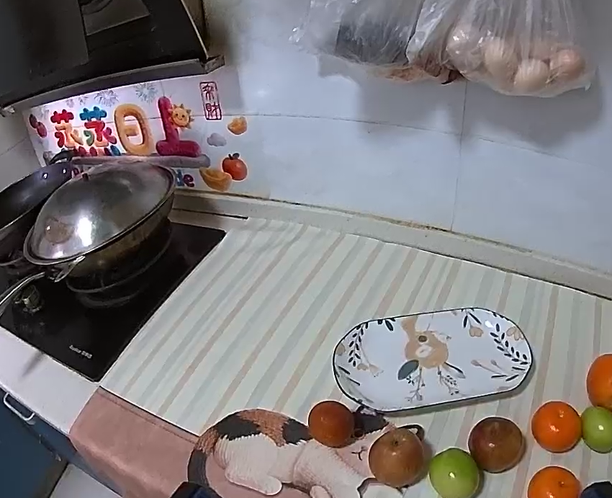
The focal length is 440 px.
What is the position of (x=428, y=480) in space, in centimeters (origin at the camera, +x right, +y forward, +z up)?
(13.7, 44.7, -26.6)

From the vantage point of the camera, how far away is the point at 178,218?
1001 millimetres

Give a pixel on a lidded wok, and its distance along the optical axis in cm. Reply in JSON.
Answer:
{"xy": [102, 219], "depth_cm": 70.2}

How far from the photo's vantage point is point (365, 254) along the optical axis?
2.609 feet

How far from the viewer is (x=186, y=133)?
0.91m

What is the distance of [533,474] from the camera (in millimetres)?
424

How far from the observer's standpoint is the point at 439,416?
51.4 cm

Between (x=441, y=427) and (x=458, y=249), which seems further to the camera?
(x=458, y=249)

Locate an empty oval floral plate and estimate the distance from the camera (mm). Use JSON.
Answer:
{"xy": [434, 359], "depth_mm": 581}

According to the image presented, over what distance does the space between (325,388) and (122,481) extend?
34.1cm

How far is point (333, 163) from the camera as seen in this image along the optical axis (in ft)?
2.60

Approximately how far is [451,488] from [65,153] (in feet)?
4.02

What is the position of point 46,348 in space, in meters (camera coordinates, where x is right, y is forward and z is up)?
(-0.503, 0.726, -0.151)

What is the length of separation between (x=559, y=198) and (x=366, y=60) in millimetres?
364

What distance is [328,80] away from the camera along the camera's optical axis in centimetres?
69.3

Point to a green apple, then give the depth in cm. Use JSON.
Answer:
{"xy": [453, 474], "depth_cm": 40.6}

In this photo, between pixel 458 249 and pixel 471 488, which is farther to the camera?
pixel 458 249

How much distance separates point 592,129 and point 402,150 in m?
0.30

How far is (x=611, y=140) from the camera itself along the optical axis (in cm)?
51.7
